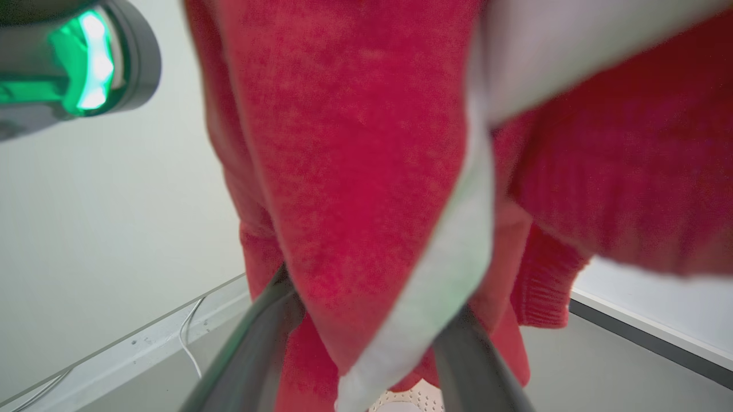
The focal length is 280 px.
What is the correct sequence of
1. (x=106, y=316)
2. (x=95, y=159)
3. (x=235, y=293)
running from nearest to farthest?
(x=95, y=159) → (x=106, y=316) → (x=235, y=293)

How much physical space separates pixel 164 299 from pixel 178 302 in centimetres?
3.0

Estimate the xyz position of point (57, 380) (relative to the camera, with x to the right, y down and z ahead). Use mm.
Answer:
(-565, 281, 480)

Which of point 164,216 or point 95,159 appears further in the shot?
point 164,216

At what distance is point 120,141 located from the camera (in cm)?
47.8

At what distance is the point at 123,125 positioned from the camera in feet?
1.553

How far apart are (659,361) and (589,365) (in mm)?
123

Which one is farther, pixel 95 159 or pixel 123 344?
pixel 123 344

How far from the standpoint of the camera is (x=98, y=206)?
48.5 cm

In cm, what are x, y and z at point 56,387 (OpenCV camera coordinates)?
(-56.4, 29.1, 47.7)

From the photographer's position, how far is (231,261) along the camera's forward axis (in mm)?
695

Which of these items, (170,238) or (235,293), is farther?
(235,293)

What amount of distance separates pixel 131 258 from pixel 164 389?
265 mm

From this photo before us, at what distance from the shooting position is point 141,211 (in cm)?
53.3

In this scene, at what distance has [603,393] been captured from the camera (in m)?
0.463

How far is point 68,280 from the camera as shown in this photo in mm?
481

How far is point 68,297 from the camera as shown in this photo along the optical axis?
48.7 cm

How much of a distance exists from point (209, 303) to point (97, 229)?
0.934 feet

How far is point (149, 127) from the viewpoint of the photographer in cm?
50.2

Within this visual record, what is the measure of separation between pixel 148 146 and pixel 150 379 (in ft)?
1.520

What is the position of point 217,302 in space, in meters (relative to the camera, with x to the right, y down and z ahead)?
(-0.370, 0.187, 0.702)

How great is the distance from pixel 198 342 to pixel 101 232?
31.2cm

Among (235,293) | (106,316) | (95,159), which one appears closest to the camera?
(95,159)
